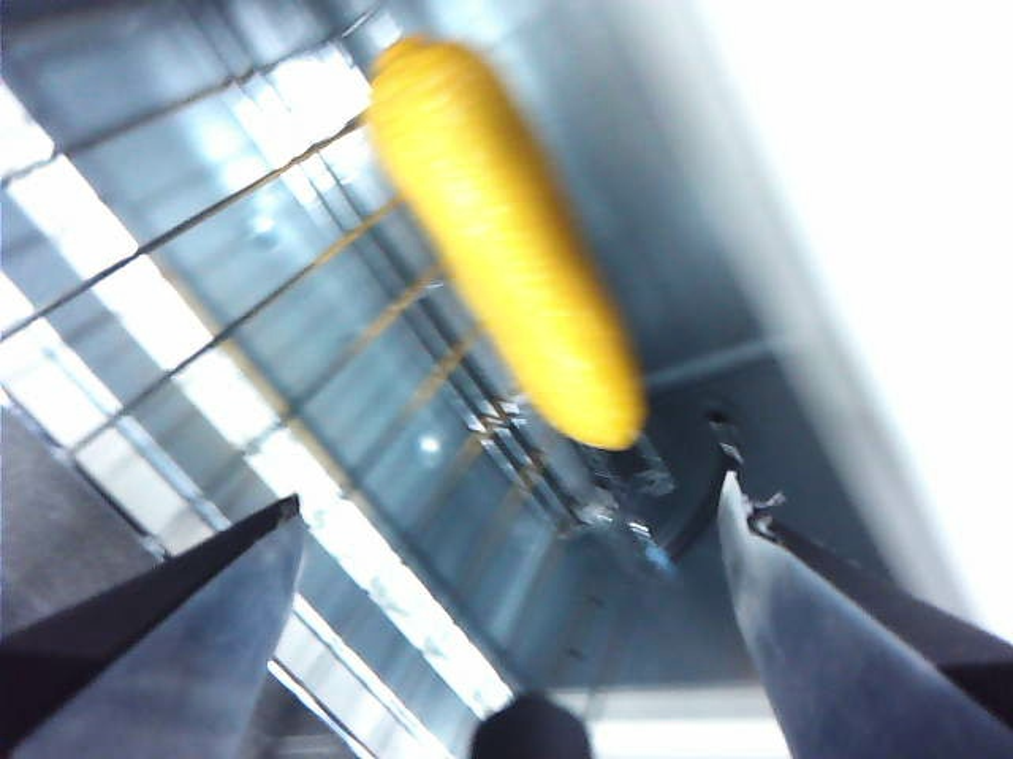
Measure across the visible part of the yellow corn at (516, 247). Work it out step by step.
True size: about 13.8 cm
Opposite edges: (394, 44), (632, 440)
Apparent size = sqrt((632 - 394)^2 + (440 - 44)^2) = 462 px
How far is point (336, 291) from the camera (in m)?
0.28
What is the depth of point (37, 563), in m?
0.19
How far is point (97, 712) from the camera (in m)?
0.05
